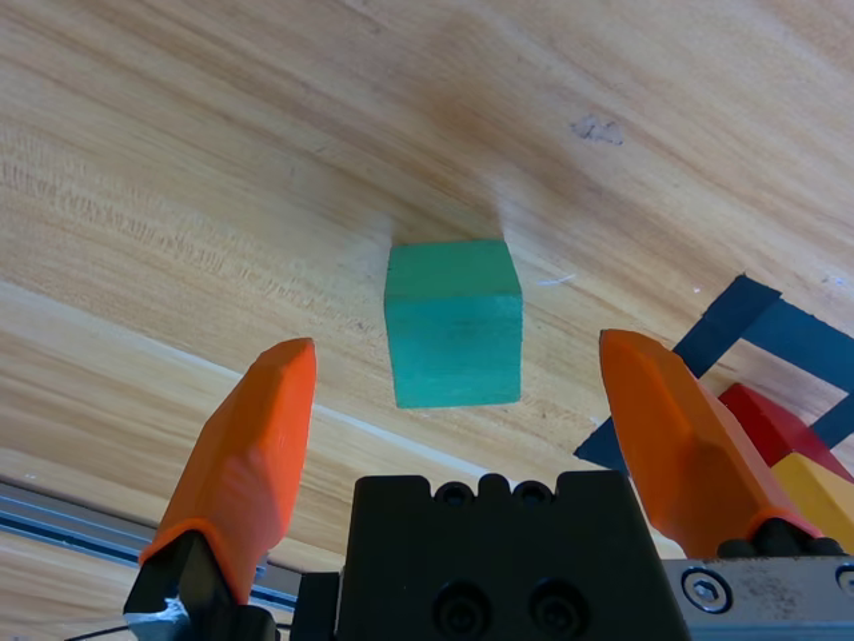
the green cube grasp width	3.9 centimeters
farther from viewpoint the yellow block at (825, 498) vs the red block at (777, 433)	the red block
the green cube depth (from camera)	15.2 centimeters
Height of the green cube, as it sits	4.1 centimeters
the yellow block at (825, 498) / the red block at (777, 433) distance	3.0 centimeters
